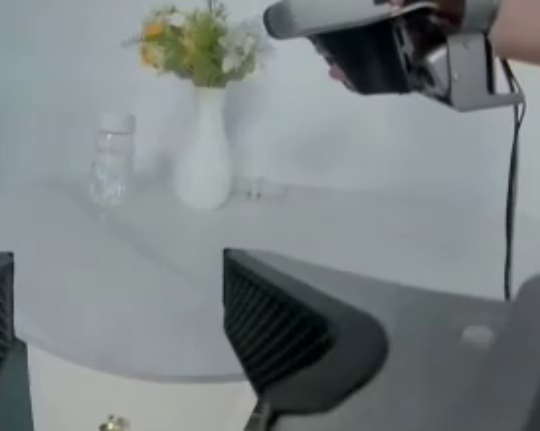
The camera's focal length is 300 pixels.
The surface at (99, 2): less than 100 cm from camera?
Answer: Yes
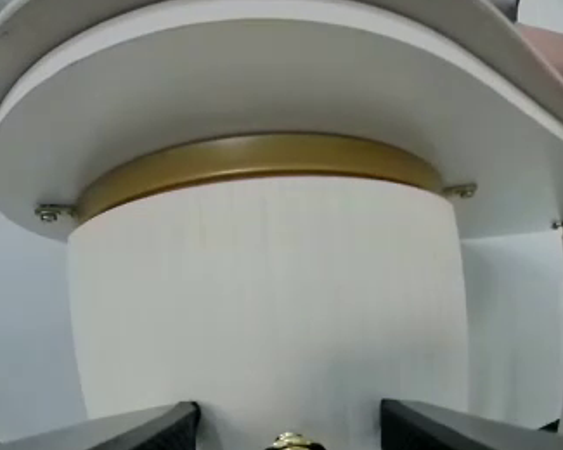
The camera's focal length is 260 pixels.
The surface at (511, 187): less than 9 cm from camera?
Answer: No
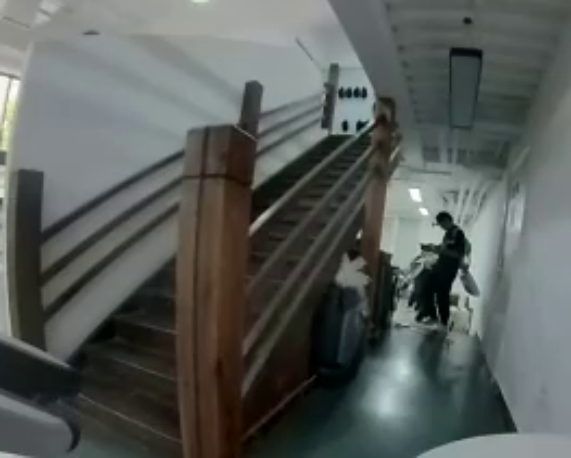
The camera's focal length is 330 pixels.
The surface at (137, 450): less than 73 cm from camera?
Answer: No
